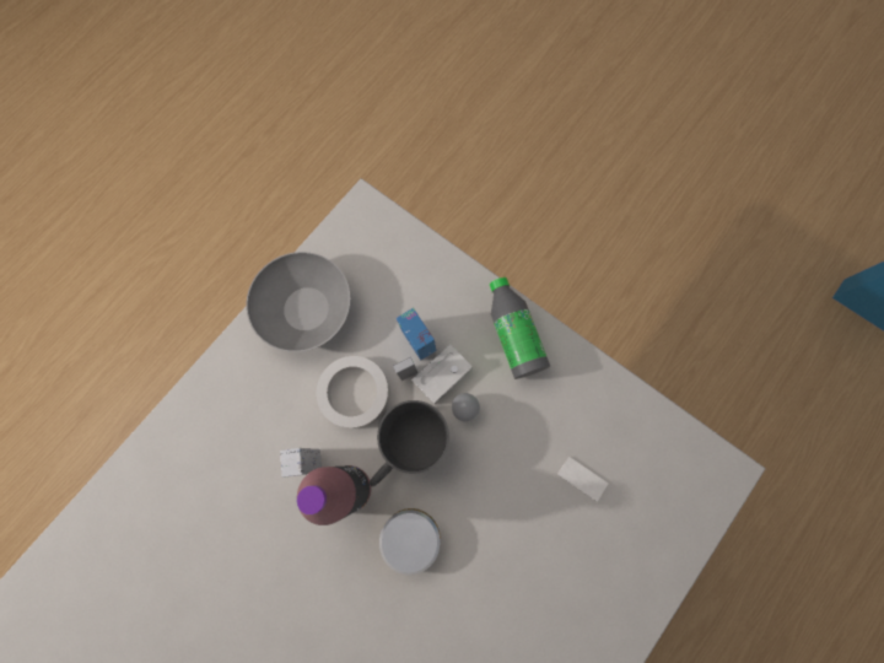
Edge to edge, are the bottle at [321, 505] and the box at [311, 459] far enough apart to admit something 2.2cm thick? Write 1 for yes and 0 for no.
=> 0
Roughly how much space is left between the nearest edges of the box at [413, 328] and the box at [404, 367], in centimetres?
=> 1.2cm
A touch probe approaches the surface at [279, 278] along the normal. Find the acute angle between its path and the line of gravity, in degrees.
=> 44 deg
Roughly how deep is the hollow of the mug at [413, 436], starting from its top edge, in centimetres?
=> 8.1cm
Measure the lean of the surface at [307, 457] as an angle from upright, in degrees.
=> 0 deg
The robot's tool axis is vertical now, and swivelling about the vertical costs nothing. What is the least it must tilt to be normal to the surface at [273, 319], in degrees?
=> 39 deg
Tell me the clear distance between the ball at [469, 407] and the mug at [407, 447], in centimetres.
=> 1.7cm
